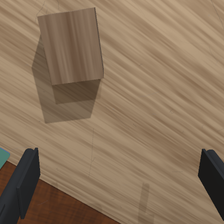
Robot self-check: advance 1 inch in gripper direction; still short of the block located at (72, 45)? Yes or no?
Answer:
Yes
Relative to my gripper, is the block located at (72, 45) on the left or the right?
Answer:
Left
